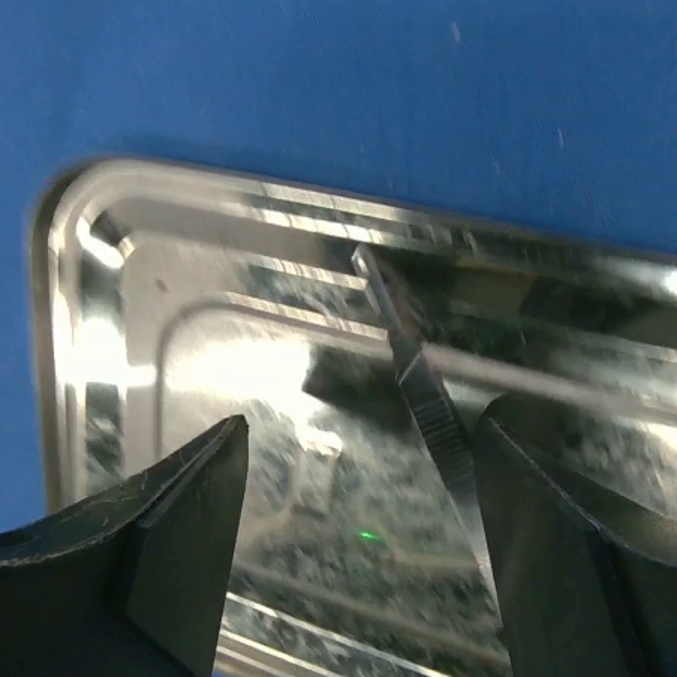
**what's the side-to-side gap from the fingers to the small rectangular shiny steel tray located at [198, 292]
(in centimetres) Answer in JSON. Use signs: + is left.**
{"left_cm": 5}

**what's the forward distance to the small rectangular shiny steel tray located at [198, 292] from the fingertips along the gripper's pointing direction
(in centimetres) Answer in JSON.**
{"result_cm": 4}

